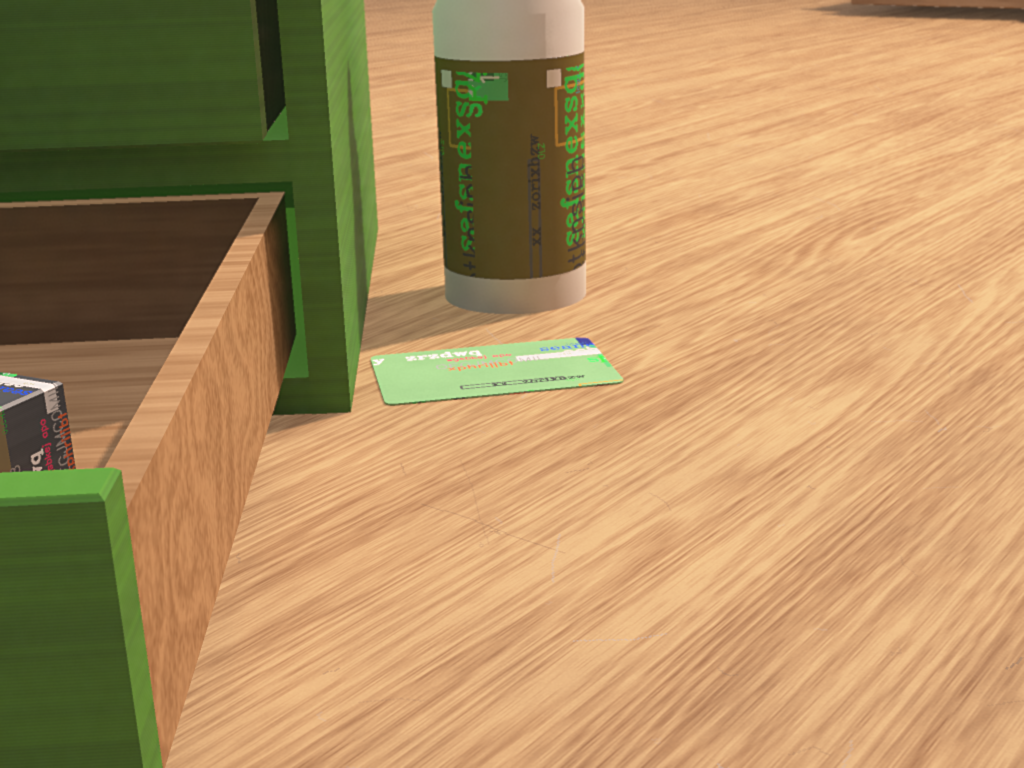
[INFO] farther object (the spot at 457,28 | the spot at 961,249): the spot at 961,249
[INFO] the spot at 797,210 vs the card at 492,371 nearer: the card at 492,371
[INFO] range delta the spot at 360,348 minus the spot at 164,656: 26.8cm
